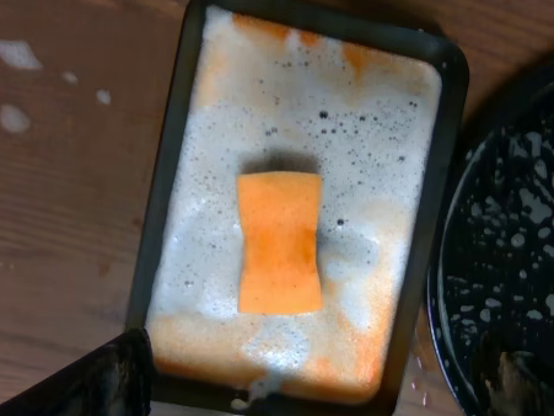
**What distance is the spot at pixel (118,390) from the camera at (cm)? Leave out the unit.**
8.3

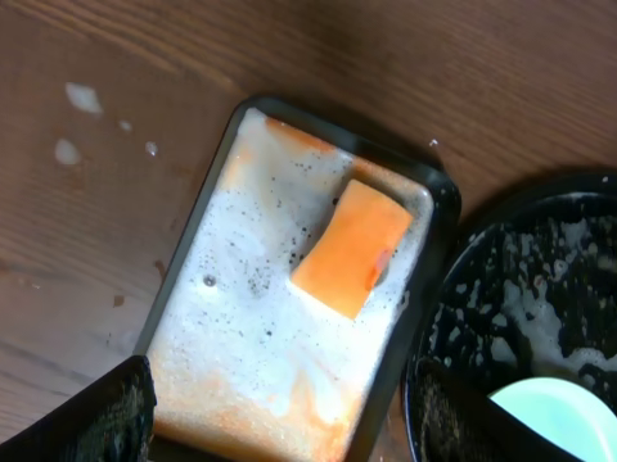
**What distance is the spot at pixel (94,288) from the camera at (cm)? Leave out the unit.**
30.9

